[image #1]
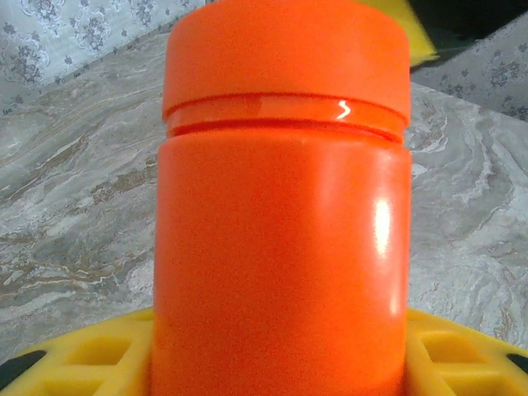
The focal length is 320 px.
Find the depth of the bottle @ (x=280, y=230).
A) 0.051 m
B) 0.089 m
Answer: A)
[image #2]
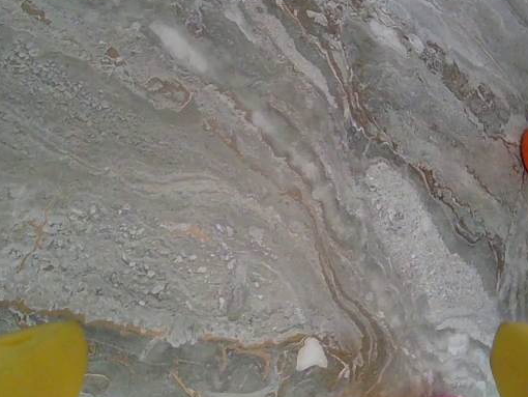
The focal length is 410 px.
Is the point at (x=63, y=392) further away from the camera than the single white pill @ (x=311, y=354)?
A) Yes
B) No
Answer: B)
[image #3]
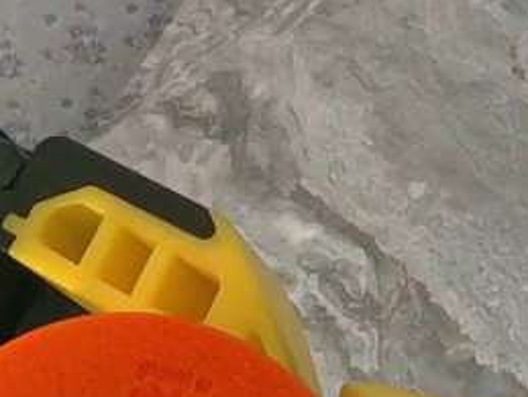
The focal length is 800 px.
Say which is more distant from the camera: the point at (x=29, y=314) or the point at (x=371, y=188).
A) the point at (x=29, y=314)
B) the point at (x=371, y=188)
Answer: B)
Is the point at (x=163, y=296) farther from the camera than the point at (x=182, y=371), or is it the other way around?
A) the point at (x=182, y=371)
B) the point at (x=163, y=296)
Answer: B)
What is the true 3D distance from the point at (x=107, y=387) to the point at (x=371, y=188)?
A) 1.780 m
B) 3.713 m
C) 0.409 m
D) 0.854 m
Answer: C)
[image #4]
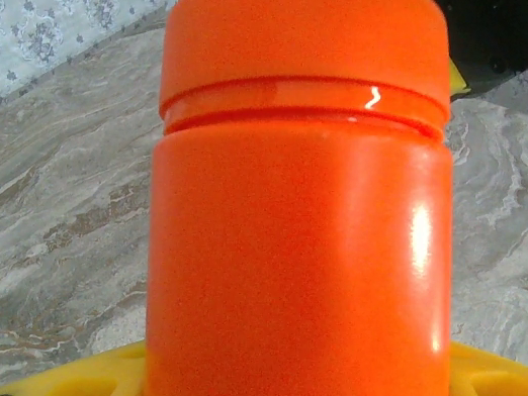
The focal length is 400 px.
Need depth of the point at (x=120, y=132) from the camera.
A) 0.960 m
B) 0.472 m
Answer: B)
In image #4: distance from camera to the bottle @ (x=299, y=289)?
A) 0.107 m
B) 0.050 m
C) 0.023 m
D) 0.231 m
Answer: B)
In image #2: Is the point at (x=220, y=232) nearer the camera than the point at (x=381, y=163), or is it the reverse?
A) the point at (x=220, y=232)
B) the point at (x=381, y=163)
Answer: A)
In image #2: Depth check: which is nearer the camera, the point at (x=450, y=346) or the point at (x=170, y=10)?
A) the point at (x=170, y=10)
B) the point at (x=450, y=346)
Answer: A)
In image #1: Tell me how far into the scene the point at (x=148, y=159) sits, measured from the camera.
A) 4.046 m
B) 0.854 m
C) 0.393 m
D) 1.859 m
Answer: C)
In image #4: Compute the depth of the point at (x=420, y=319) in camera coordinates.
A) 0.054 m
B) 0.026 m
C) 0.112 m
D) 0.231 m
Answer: A)
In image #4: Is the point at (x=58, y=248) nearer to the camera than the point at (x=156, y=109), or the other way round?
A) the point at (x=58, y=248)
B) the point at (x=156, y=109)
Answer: A)
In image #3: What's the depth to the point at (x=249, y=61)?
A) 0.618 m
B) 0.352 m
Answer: A)
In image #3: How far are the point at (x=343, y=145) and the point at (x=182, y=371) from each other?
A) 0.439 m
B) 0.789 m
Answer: A)
